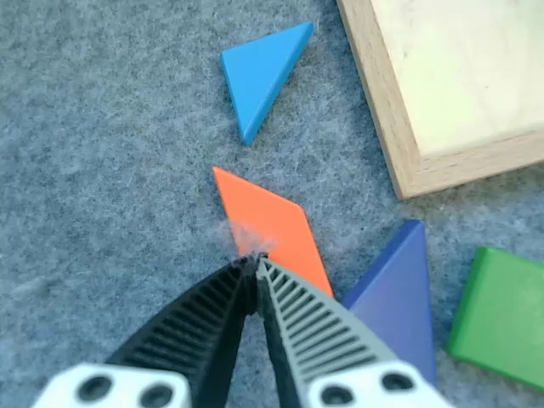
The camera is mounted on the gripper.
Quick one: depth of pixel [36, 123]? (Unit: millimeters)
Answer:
The camera is 156 mm from pixel [36, 123].
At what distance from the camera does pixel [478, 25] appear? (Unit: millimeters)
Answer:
It's roughly 130 mm from the lens.
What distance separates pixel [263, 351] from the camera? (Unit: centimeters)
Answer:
13.5 cm or so.
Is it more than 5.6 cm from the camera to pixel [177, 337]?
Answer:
yep
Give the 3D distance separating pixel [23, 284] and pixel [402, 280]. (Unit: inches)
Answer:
About 5.5 in apart.
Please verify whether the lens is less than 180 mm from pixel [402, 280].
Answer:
yep
